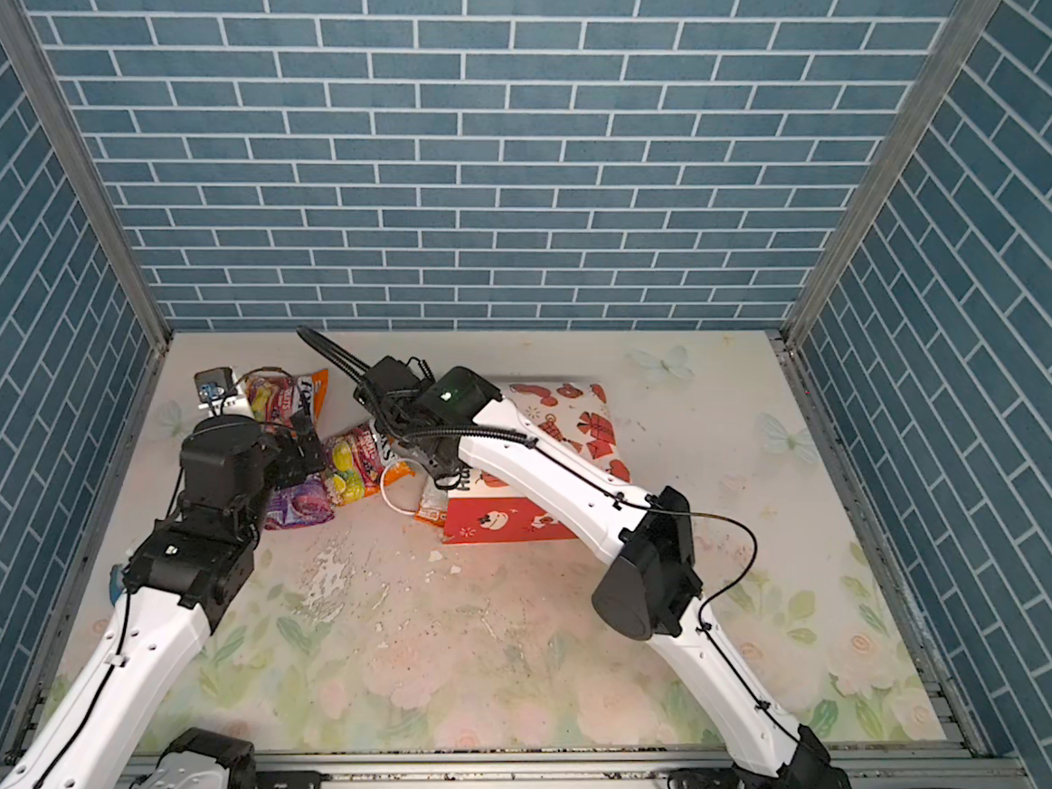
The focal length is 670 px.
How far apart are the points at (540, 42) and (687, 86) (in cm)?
21.9
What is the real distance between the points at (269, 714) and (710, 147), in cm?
99.8
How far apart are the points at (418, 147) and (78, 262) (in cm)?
55.6
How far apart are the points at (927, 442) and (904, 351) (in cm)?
14.2
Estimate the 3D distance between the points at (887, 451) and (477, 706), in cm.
73.2
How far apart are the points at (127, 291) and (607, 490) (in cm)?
96.5
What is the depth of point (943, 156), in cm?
90.6
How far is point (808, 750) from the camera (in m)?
0.66
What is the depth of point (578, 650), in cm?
87.2
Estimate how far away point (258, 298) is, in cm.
123.5
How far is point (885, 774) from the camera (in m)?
0.79
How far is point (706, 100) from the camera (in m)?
0.94
